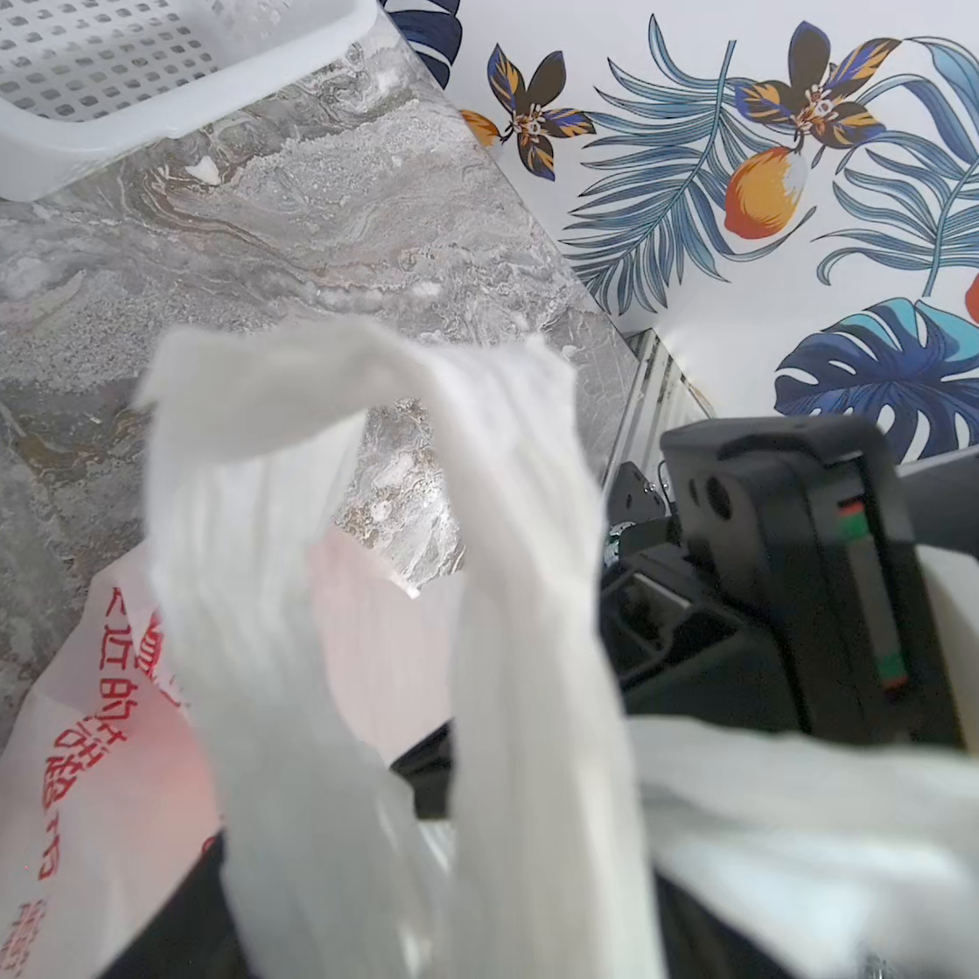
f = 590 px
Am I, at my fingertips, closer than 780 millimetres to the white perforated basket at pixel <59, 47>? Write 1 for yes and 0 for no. 1
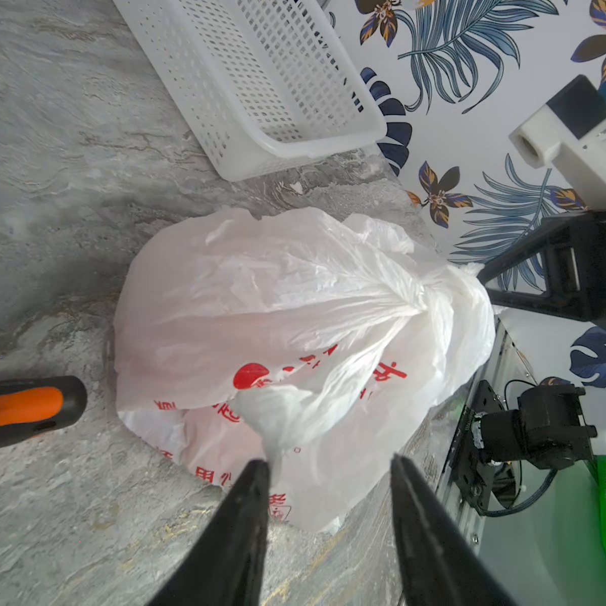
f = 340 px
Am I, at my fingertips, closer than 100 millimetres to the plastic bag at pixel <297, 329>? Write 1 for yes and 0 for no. 1
